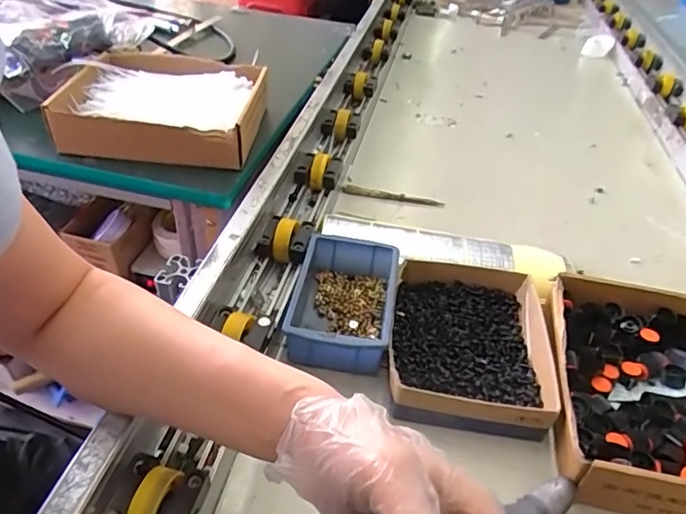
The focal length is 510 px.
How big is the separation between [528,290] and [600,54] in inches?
41.79

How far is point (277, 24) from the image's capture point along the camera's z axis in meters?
1.120

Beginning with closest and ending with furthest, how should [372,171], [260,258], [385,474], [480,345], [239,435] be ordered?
[385,474]
[239,435]
[480,345]
[260,258]
[372,171]

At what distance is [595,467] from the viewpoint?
35.8 centimetres

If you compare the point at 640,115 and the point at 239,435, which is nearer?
the point at 239,435

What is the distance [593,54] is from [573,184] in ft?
1.592

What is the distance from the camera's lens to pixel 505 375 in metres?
0.457

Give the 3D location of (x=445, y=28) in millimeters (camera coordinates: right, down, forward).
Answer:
(258, -573, 1283)

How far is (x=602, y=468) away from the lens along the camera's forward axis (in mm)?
356

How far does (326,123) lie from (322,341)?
42.1 cm

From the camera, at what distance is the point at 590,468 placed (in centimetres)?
36.0

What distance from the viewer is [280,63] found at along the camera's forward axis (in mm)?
1010

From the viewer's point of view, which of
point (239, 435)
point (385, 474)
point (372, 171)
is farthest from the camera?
point (372, 171)

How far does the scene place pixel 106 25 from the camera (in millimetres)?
702

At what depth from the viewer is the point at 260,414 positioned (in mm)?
263

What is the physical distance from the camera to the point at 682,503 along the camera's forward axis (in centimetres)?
36.1

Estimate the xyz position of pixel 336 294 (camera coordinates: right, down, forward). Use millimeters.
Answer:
(-7, 40, 537)

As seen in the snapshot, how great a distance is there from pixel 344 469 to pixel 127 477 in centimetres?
19.6

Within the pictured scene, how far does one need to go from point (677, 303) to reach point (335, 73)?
578 millimetres

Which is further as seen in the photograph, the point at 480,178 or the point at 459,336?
the point at 480,178

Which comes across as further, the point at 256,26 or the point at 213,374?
the point at 256,26

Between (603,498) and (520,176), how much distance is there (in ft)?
2.406

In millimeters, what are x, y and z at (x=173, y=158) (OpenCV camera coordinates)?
(-190, -110, 571)
